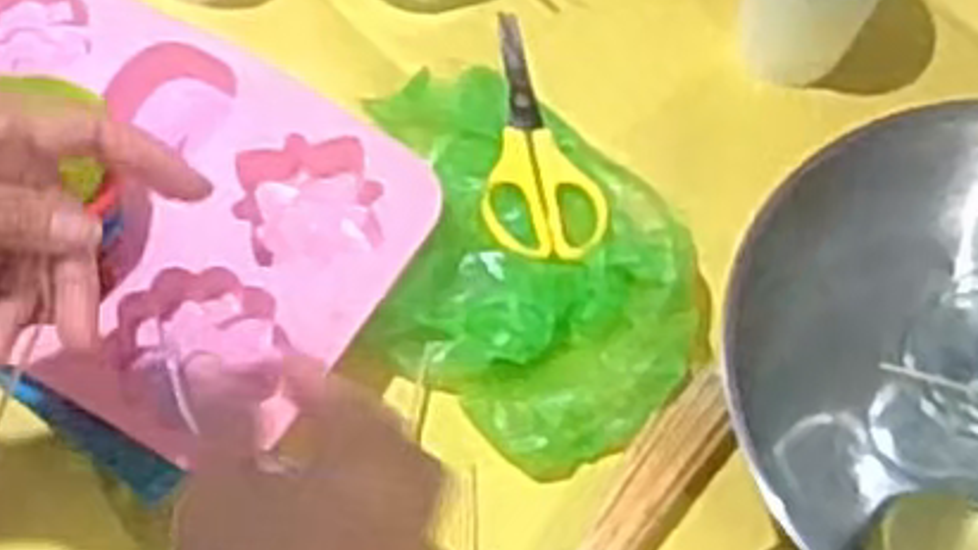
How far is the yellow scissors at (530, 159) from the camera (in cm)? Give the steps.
Edges: (498, 16), (607, 233)
Actual span across the line of sight: about 11.1 cm
Span in pixels = sqrt((607 - 498)^2 + (233 - 16)^2) = 243 px
Focal length: about 1540 px
Distance from the camera = focal length * actual span / span in pixels = 1540 * 11.1 / 243 = 70.3 cm
